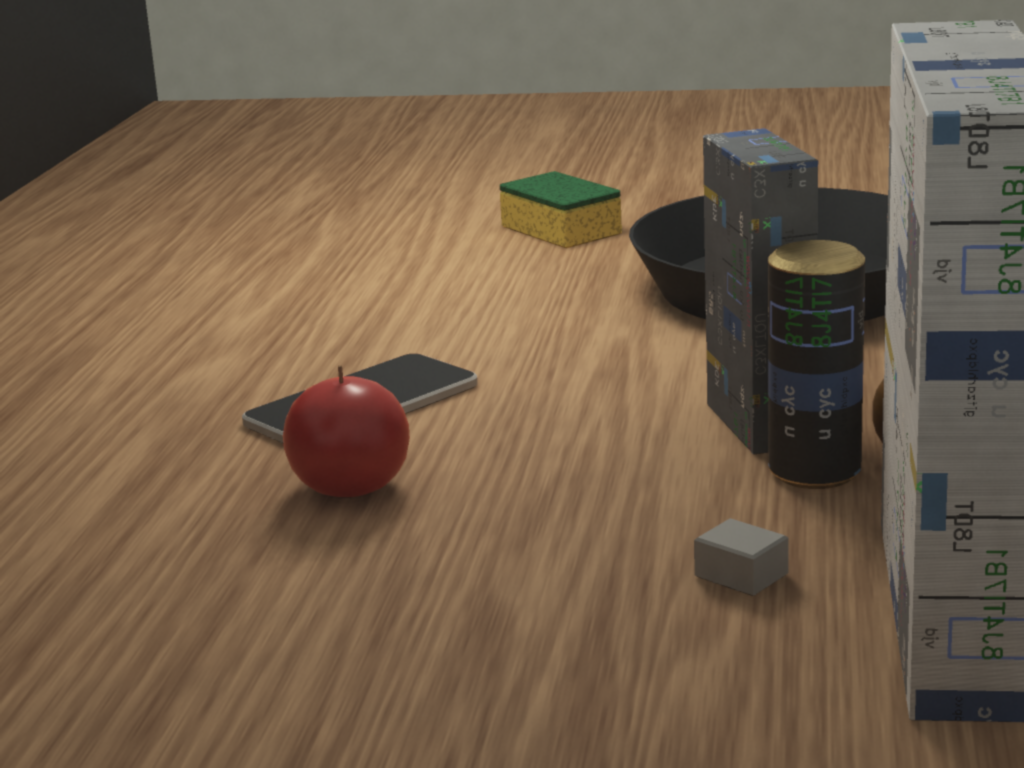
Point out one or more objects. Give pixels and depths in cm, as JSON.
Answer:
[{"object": "box", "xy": [739, 247], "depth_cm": 105.4}]

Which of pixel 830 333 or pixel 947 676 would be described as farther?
pixel 830 333

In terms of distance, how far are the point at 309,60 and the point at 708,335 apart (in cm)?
268.3

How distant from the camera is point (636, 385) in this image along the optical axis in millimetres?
1196

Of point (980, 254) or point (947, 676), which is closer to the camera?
point (980, 254)

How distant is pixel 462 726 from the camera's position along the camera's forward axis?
815 mm

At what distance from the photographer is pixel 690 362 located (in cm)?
123.1

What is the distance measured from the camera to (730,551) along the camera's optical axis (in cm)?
91.4

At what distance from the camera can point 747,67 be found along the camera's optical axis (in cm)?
356.5

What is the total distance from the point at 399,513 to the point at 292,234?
23.55 inches

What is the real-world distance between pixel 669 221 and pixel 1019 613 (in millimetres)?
699

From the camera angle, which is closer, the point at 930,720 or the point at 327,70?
the point at 930,720

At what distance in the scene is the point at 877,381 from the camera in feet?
3.87

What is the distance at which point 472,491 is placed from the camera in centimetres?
105.3

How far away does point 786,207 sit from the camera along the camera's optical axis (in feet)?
3.38

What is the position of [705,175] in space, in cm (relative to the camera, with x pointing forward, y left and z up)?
(109.8, -11.7, 12.6)

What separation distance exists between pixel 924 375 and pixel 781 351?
0.27m

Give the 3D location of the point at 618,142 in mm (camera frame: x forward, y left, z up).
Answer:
(1827, -107, 244)
